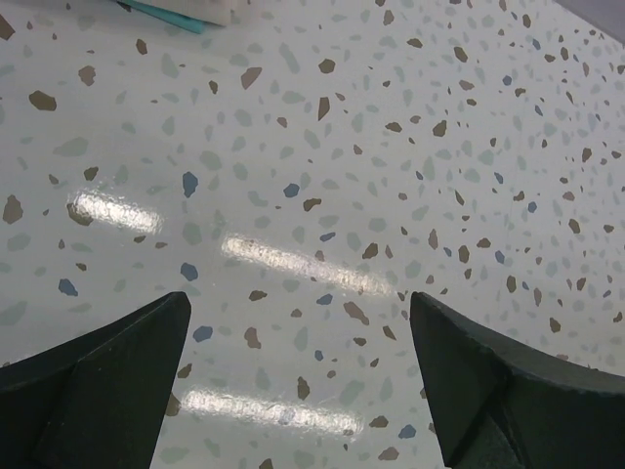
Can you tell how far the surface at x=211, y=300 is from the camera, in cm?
31.2 centimeters.

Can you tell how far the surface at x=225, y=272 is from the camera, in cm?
31.9 centimeters.

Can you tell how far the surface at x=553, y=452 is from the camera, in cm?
6.2 centimeters.

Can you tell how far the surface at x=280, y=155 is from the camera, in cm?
34.8 centimeters.

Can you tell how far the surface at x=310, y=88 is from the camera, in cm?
36.7 centimeters.

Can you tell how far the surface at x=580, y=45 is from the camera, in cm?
51.4 centimeters.

